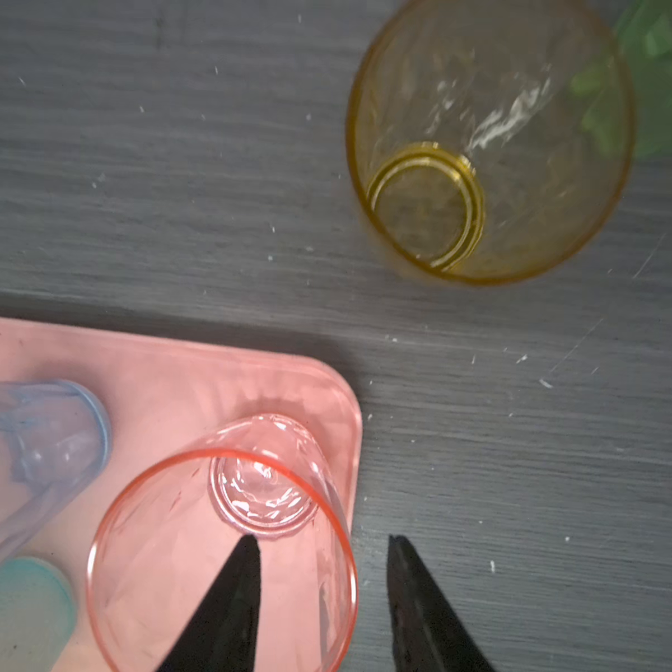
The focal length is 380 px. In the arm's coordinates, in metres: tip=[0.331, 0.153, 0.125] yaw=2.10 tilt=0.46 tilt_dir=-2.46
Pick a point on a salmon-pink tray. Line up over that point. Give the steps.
Salmon-pink tray: at (171, 388)
Where the gripper would land: (339, 435)
Error right in the picture ~ -0.091 m
Error up in the picture ~ 0.023 m
Picture right, in the arm's axes = (cos(yaw), sin(yaw)) = (cos(2.10), sin(2.10)) = (-0.505, 0.863)
Picture up, in the arm's axes = (-sin(yaw), cos(yaw)) = (-0.863, -0.505)
Move = error right * picture right + error up * picture up = -0.091 * (-0.505, 0.863) + 0.023 * (-0.863, -0.505) = (0.026, -0.090) m
Target = tip + move = (0.331, 0.153) + (0.026, -0.090) = (0.357, 0.063) m
Length of the move = sqrt(0.026**2 + (-0.090)**2) = 0.094 m
Lined up before moving (within 0.02 m)? 0.094 >= 0.02, so no
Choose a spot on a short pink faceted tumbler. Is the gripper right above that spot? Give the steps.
Short pink faceted tumbler: at (246, 481)
Where the gripper would land: (339, 435)
Error right in the picture ~ -0.051 m
Error up in the picture ~ -0.024 m
Picture right, in the arm's axes = (cos(yaw), sin(yaw)) = (cos(2.10), sin(2.10)) = (-0.505, 0.863)
Picture up, in the arm's axes = (-sin(yaw), cos(yaw)) = (-0.863, -0.505)
Move = error right * picture right + error up * picture up = -0.051 * (-0.505, 0.863) + (-0.024) * (-0.863, -0.505) = (0.046, -0.032) m
Target = tip + move = (0.331, 0.153) + (0.046, -0.032) = (0.377, 0.121) m
Length of the move = sqrt(0.046**2 + (-0.032)**2) = 0.056 m
Lined up (within 0.02 m)? 0.056 >= 0.02, so no
